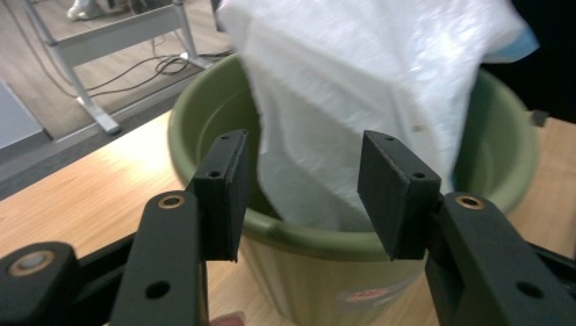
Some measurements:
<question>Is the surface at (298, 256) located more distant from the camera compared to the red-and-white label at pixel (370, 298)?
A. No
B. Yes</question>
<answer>A. No</answer>
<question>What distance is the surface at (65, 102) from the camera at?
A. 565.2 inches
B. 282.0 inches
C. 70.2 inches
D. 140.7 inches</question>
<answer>C. 70.2 inches</answer>
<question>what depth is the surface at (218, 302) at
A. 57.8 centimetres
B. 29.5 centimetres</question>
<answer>B. 29.5 centimetres</answer>
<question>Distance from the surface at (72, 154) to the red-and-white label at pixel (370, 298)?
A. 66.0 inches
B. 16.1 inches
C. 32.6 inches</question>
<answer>A. 66.0 inches</answer>
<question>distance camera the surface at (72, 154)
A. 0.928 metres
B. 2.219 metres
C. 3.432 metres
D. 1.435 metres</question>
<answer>D. 1.435 metres</answer>
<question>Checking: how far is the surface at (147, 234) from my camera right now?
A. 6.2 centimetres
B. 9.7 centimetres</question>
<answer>A. 6.2 centimetres</answer>
